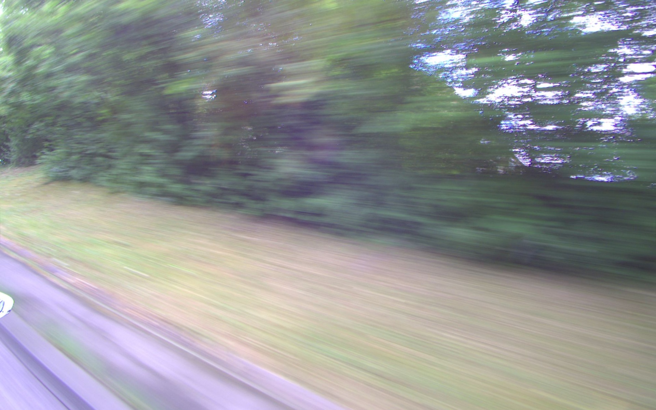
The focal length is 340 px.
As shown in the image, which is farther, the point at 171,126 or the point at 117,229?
the point at 171,126

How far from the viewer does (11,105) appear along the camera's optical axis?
9917 millimetres

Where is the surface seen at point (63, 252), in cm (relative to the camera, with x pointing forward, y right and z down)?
(568, -448, 62)

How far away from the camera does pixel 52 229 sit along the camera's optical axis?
7.28m

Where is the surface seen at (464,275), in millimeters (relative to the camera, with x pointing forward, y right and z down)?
(4013, 1606, 699)

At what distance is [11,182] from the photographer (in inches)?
606

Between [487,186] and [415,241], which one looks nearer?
[487,186]

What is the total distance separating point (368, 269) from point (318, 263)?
0.70 m

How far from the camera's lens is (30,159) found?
69.3 ft

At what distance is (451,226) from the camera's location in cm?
413

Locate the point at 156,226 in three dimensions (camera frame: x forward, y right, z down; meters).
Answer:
(6.71, -3.43, 0.24)

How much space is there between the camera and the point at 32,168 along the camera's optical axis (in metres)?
19.6

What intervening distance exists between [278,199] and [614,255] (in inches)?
187

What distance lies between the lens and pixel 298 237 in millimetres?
5491

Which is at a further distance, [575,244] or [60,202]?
[60,202]

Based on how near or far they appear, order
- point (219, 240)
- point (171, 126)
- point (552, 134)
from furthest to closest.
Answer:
point (171, 126) → point (219, 240) → point (552, 134)

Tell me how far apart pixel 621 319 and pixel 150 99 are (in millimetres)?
9038

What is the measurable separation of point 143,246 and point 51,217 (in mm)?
4667

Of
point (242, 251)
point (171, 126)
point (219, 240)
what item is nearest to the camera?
point (242, 251)

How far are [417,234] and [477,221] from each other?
0.97 meters

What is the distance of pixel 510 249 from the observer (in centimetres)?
429

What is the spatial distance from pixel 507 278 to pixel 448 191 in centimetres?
144

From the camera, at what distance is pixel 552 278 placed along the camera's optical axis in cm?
380
